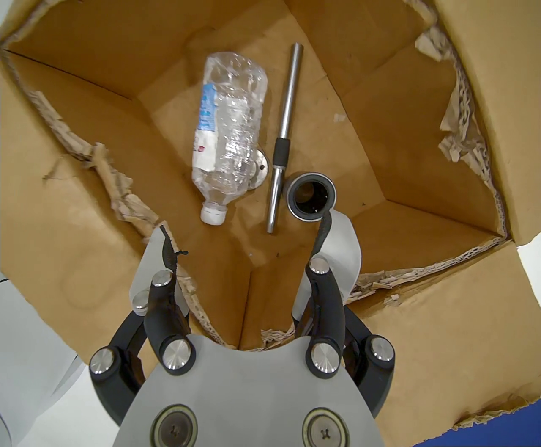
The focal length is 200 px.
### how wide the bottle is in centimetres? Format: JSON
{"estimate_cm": 6.9}

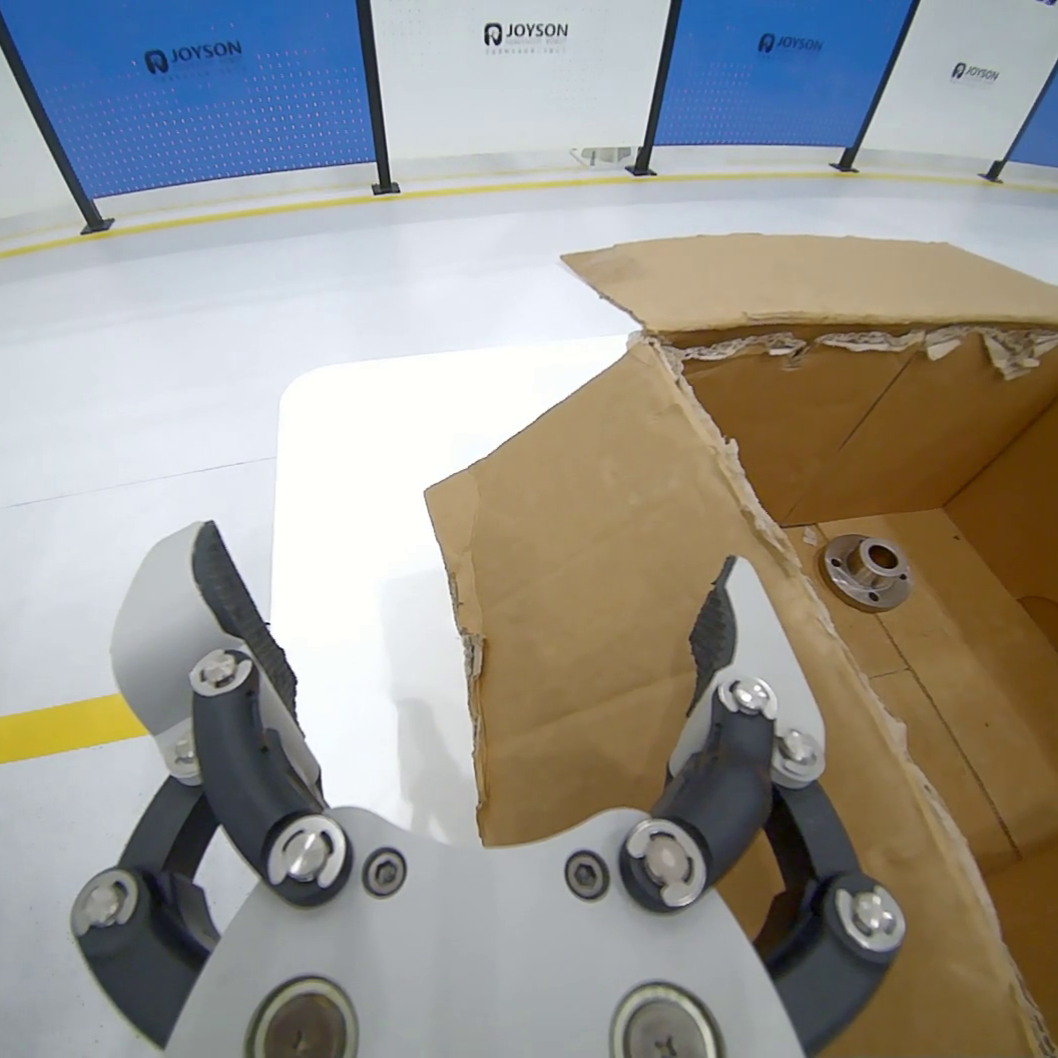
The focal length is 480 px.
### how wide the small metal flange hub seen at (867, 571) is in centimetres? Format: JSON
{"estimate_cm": 5.6}

